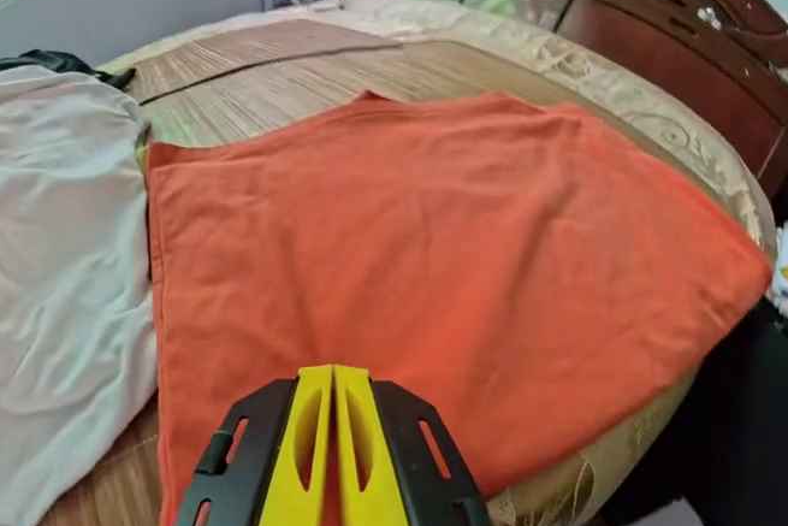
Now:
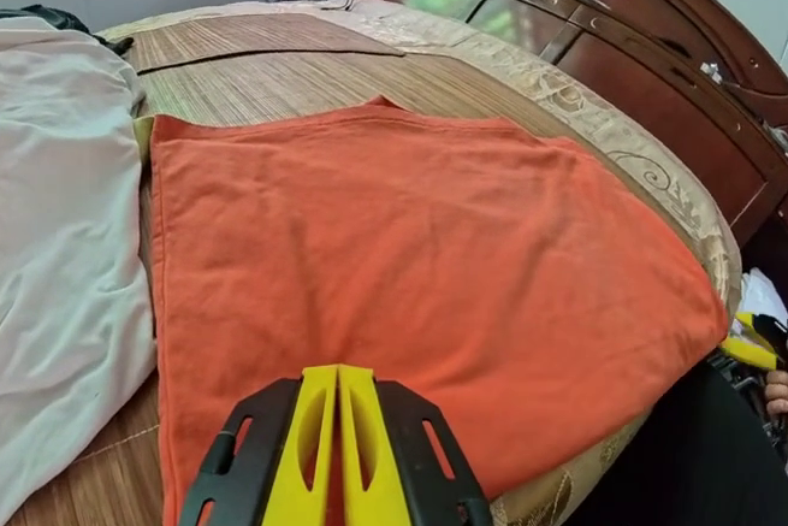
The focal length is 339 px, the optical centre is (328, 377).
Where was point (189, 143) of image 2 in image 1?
[182, 167]
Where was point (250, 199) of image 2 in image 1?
[241, 213]
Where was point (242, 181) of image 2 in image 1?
[233, 197]
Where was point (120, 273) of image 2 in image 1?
[131, 296]
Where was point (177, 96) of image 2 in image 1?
[180, 121]
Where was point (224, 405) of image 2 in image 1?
[219, 409]
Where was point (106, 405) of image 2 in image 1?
[121, 415]
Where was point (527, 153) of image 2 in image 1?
[525, 124]
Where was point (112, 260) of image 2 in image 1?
[123, 285]
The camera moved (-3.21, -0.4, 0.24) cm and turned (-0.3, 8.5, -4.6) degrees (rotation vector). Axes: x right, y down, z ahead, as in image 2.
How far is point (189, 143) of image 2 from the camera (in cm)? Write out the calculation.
Match in image 1: (182, 167)
Lens distortion: too large to triangulate
Depth by eye ≈ 24.2 cm
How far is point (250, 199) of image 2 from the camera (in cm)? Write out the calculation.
Match in image 1: (241, 213)
Lens distortion: too large to triangulate
Depth by eye ≈ 22.2 cm
